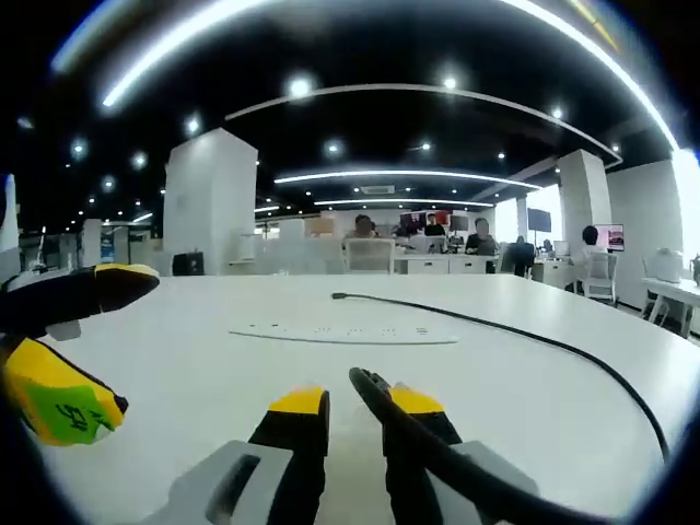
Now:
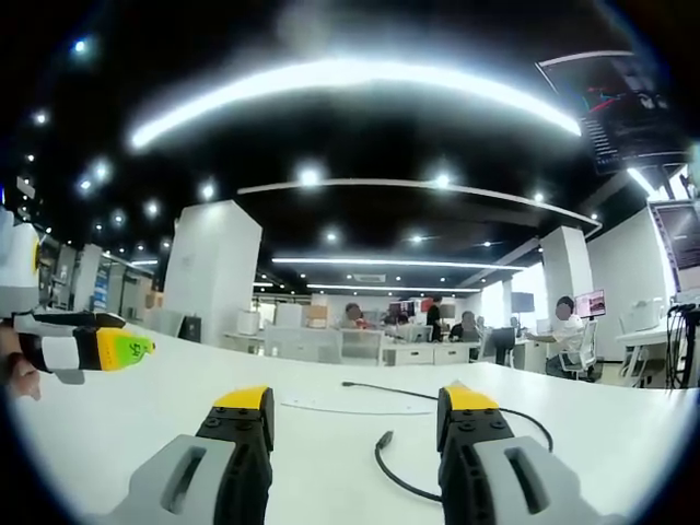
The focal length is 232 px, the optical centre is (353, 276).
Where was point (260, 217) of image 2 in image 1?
[254, 139]
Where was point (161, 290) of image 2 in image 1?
[160, 235]
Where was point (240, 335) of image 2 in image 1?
[243, 261]
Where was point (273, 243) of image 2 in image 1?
[272, 164]
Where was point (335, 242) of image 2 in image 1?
[337, 154]
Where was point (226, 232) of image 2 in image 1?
[218, 162]
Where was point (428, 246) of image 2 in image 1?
[436, 156]
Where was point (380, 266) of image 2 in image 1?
[387, 177]
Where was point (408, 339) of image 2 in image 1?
[421, 249]
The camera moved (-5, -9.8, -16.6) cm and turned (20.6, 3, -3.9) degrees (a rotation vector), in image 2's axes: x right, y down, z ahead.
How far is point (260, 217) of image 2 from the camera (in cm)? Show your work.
Match in image 1: (254, 139)
Lens distortion: too large to triangulate
Depth by eye ≈ 387.0 cm
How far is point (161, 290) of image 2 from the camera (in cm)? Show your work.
Match in image 1: (160, 235)
Lens distortion: too large to triangulate
Depth by eye ≈ 245.7 cm
